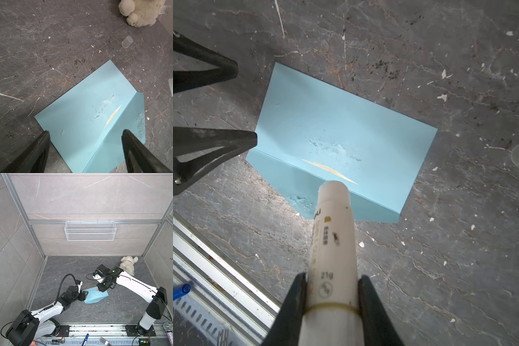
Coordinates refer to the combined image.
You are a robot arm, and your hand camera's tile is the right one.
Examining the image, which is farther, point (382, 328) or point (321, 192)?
point (321, 192)

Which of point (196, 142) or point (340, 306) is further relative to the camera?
point (196, 142)

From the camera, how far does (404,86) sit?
242 mm

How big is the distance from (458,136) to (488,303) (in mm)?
212

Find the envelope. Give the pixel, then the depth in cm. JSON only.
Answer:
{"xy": [339, 126], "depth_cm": 25.1}

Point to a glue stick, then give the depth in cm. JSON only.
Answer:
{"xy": [332, 234], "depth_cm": 10.0}

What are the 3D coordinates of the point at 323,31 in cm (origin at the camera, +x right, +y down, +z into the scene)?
(-2.9, -16.5, 23.9)

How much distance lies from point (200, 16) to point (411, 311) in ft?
1.56

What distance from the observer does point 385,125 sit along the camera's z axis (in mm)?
248

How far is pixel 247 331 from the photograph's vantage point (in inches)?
11.75

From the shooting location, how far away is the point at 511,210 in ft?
0.83

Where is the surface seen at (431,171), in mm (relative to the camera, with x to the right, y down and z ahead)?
(107, -2, 253)

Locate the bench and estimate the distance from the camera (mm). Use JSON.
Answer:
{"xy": [489, 239], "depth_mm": 259}

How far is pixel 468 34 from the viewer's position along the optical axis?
23.1 centimetres

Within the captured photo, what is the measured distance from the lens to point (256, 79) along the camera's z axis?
25.2cm

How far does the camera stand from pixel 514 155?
0.24 metres

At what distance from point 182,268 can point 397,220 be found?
1.127ft

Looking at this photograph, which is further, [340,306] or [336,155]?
[336,155]

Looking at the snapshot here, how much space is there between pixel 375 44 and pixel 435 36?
69mm

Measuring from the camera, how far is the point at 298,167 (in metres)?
0.26
